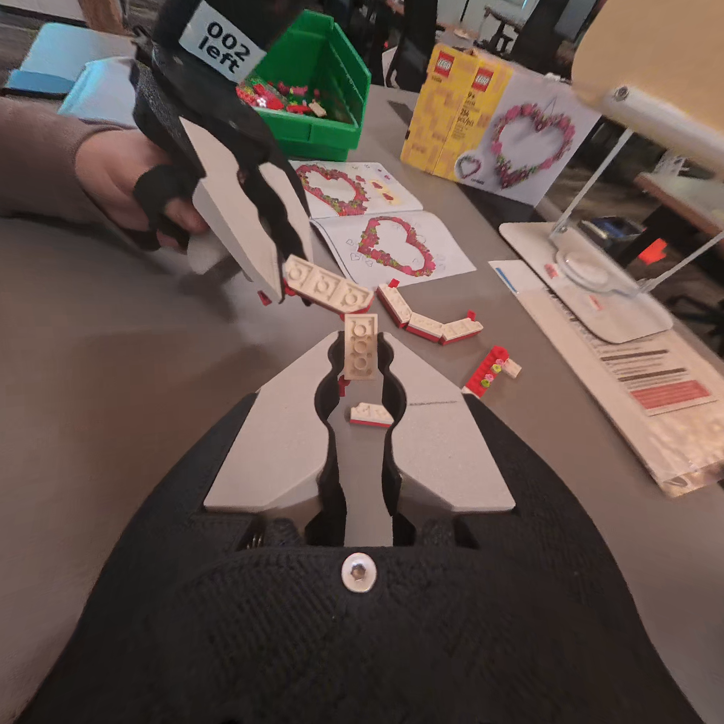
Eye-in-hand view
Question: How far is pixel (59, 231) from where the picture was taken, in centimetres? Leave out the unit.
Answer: 25.5

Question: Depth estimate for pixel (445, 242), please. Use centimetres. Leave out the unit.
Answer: 38.1

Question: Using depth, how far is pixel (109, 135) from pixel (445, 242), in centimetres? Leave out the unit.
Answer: 32.4

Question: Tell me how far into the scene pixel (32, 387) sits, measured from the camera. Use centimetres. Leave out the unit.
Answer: 18.5

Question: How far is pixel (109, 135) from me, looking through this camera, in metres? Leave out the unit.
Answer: 0.185

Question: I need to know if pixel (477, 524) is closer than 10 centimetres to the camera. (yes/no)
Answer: Yes

